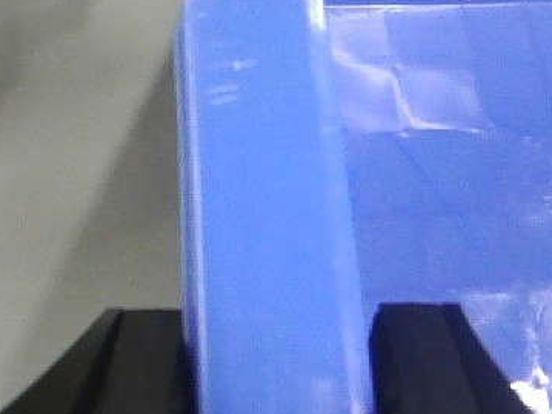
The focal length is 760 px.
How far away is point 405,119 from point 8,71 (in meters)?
1.228

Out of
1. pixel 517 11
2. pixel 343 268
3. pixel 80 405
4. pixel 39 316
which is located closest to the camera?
pixel 80 405

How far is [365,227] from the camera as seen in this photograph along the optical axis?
0.292m

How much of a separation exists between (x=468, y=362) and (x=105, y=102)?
1329 mm

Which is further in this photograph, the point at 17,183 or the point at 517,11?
the point at 17,183

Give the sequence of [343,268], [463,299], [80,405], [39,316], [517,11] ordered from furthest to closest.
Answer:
[39,316], [517,11], [463,299], [343,268], [80,405]

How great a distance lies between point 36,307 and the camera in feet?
4.190

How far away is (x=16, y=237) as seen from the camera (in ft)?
4.273

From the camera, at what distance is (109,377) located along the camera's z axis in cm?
9.5

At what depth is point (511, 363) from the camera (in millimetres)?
282

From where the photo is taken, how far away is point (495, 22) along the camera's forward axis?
31.7 cm

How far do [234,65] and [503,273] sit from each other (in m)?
0.196

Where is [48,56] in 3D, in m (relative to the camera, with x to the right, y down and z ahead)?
(-0.420, -0.277, 1.382)

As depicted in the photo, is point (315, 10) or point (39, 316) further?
point (39, 316)

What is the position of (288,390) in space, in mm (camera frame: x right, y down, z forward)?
(2, 23, 99)

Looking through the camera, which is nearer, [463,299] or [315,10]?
[315,10]

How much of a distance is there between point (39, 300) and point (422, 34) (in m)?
1.092

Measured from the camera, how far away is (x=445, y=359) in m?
0.097

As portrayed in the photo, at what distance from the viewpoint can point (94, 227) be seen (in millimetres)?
1319

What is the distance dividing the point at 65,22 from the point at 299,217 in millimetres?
1397

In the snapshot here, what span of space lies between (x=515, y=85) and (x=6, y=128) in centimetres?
118.0

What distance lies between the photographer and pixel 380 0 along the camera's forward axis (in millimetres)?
307

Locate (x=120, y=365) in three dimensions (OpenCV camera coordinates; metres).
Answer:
(-0.019, 0.020, 0.097)
